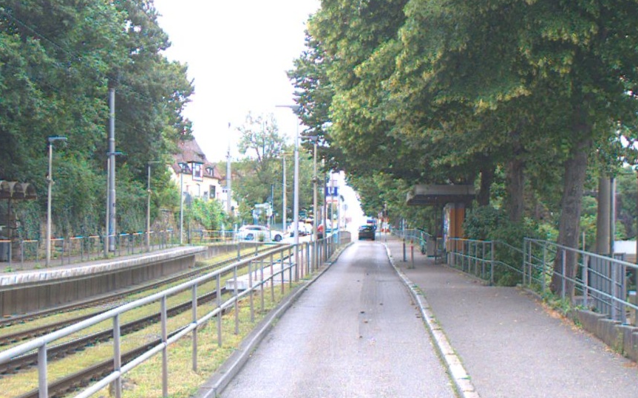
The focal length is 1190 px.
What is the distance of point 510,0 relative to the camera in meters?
19.9

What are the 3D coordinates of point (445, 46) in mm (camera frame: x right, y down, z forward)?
(2021, -2337, 19569)

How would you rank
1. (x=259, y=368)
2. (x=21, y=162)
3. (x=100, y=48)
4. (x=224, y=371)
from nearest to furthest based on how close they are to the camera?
(x=224, y=371)
(x=259, y=368)
(x=21, y=162)
(x=100, y=48)

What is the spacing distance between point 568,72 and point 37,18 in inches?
1017

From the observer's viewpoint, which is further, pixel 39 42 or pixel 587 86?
pixel 39 42

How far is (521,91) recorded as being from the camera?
771 inches

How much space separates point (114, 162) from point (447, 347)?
44341 mm

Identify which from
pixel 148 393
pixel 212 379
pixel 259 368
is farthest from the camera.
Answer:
pixel 259 368

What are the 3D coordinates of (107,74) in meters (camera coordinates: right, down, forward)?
(-8.99, -5.07, 50.49)

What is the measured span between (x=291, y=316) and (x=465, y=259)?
2159cm

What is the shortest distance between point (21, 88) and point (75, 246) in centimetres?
1365

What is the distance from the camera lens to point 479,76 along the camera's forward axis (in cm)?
2047

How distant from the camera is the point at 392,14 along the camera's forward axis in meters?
21.8

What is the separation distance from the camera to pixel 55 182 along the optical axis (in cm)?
4903

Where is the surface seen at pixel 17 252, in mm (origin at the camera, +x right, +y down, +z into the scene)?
(-11269, 1907, 43843)

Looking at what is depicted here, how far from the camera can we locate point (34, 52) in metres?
40.6

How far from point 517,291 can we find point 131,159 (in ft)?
131

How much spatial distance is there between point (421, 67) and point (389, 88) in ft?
1.95

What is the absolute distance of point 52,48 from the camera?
1796 inches

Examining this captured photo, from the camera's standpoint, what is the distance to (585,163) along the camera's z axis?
21460mm

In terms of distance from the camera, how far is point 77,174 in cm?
5179

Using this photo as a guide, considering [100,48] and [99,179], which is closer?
[100,48]

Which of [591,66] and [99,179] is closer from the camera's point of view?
[591,66]
